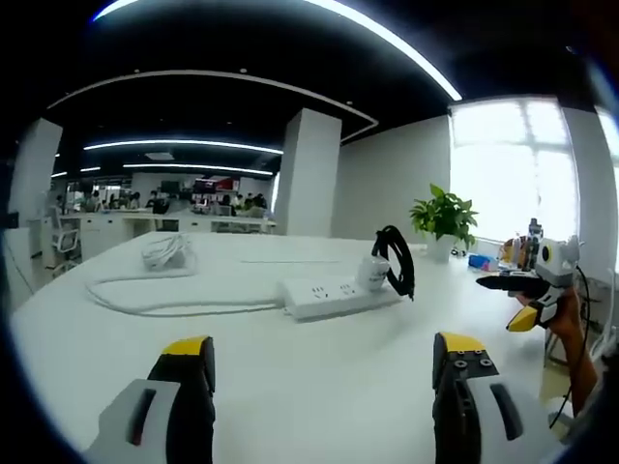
I want the depth gap: how far behind point (452,137) is point (300,166)? Use a full sentence.

The depth offset of point (300,166) relative to point (452,137) is 2.7 ft.

